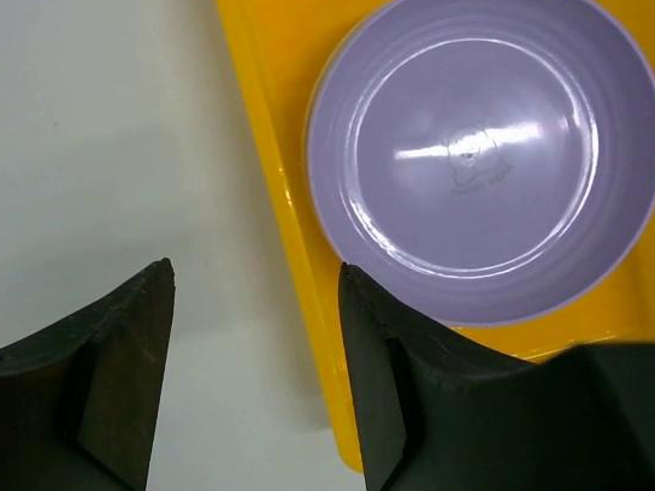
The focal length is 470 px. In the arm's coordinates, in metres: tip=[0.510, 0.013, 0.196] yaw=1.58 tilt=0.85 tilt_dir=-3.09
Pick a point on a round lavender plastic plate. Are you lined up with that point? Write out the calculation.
Round lavender plastic plate: at (485, 129)
Where the gripper would land if it went straight down: (281, 235)
Offset right in the image ≈ 0.130 m
Offset up in the image ≈ 0.067 m
Image right, in the arm's axes = (cos(yaw), sin(yaw)) = (cos(1.58), sin(1.58)) = (-0.009, 1.000)
Image up, in the arm's axes = (-sin(yaw), cos(yaw)) = (-1.000, -0.009)
Move = offset right * image right + offset up * image up = 0.130 * (-0.009, 1.000) + 0.067 * (-1.000, -0.009) = (-0.068, 0.129) m
Goal = tip + move = (0.510, 0.013) + (-0.068, 0.129) = (0.442, 0.142) m
Distance to move = sqrt((-0.068)^2 + 0.129^2) = 0.146 m
Lined up (within 0.02 m)? 0.146 >= 0.02, so no
